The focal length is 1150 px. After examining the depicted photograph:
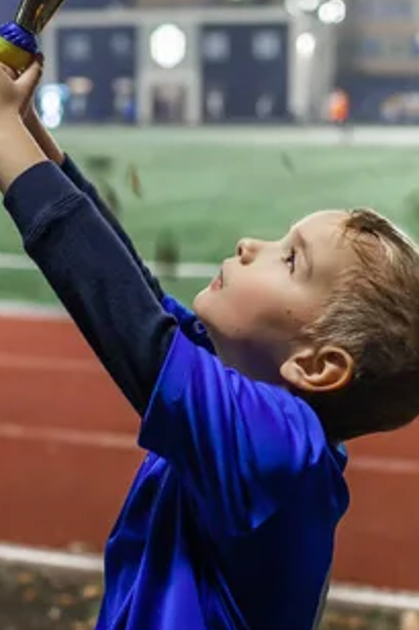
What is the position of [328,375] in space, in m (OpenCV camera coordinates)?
(0.14, 0.07, 1.34)

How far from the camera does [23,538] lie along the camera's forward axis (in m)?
4.52

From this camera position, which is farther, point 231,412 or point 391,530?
point 391,530

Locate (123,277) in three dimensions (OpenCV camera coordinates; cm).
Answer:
(-9, -4, 124)

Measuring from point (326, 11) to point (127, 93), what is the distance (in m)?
11.6

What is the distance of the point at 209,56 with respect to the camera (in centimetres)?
5801

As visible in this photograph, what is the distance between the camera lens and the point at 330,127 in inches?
1864

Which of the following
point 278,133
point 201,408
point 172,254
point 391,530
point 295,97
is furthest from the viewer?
point 295,97

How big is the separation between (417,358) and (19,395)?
16.4ft

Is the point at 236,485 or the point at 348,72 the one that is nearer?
the point at 236,485

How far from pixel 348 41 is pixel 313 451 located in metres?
63.1

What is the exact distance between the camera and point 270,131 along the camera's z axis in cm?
4400

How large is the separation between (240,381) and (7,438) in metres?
4.27

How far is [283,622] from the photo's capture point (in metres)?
1.41

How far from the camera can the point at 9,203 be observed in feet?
4.05

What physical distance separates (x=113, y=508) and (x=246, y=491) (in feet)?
11.4

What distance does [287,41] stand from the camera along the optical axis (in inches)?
2234

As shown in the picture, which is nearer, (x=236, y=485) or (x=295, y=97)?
(x=236, y=485)

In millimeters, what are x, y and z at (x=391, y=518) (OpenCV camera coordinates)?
(709, 790, 4516)

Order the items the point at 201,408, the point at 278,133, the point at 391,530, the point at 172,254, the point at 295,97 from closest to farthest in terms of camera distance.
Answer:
1. the point at 201,408
2. the point at 391,530
3. the point at 172,254
4. the point at 278,133
5. the point at 295,97

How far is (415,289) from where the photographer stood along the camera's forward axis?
4.48 ft

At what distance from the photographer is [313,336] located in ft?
4.47

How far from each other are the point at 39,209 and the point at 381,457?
4.08 meters
